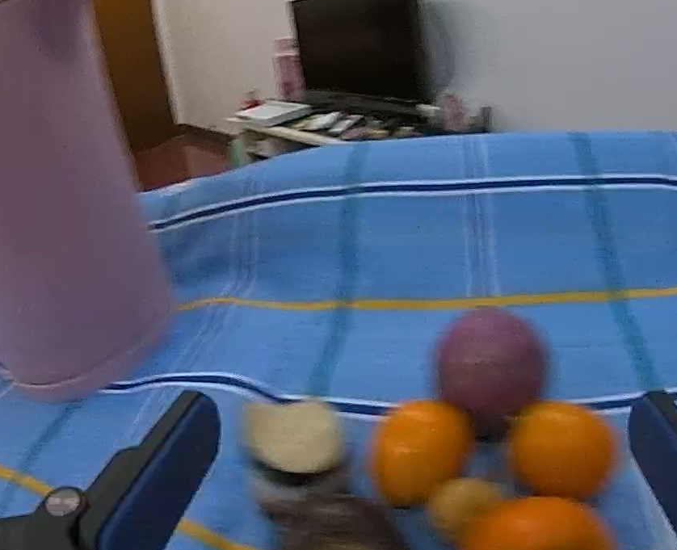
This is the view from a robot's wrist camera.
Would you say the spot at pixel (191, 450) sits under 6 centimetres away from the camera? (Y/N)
N
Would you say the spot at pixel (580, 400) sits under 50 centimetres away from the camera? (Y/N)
Y
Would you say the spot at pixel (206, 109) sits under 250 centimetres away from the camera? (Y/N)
N
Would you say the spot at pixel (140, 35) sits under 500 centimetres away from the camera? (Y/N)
Y
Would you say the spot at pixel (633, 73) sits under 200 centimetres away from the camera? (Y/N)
Y
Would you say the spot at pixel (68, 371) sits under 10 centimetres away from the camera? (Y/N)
N
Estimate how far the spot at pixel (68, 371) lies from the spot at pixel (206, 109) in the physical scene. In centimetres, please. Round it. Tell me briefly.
Between the spot at pixel (206, 109) and the spot at pixel (68, 371), the distance is 376 centimetres.
